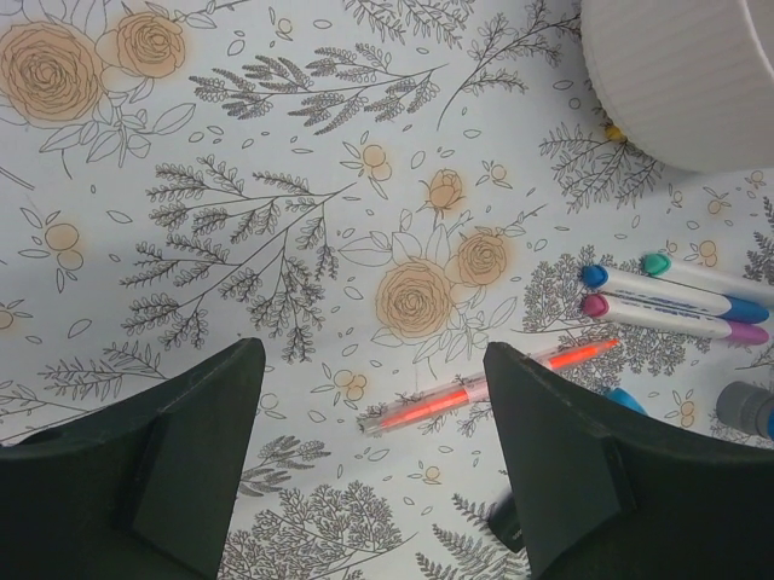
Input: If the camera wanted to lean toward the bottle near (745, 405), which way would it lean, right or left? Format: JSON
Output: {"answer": "right"}
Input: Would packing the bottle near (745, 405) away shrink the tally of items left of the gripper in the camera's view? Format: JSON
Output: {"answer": "no"}
